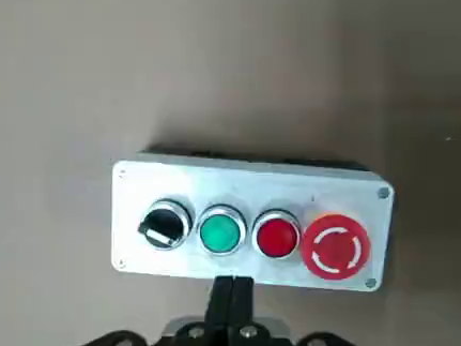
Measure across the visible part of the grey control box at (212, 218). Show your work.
Real size ~ 16.9 cm
Edge pixels: (112, 211), (388, 231)
Size in the image = sqrt((388 - 112)**2 + (231 - 211)**2) = 277 px
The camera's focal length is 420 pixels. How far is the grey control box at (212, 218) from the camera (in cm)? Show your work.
Distance = focal length * real size / size in the image = 420 * 16.9 / 277 = 25.6 cm
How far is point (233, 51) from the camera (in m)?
0.30
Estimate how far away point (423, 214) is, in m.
0.32
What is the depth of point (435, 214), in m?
0.32
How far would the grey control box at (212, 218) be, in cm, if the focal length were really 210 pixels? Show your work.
Distance = focal length * real size / size in the image = 210 * 16.9 / 277 = 12.8 cm
